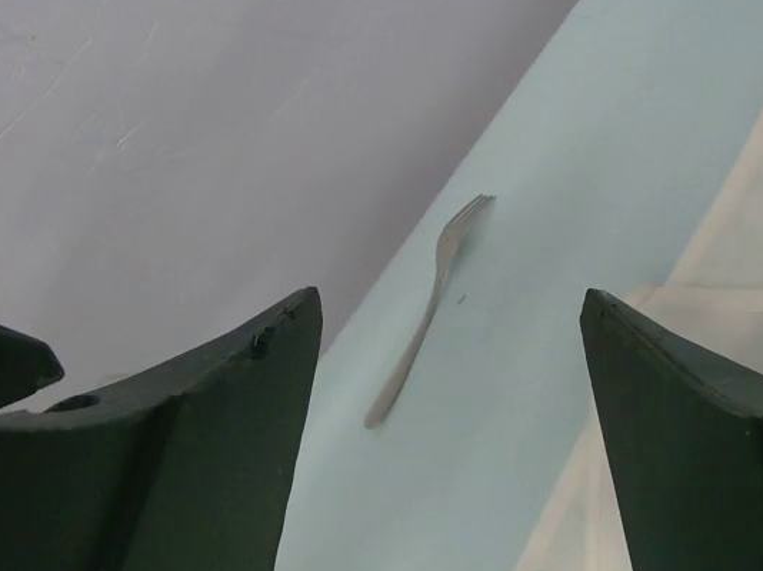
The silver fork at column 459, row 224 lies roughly 22 centimetres from the fingertips.
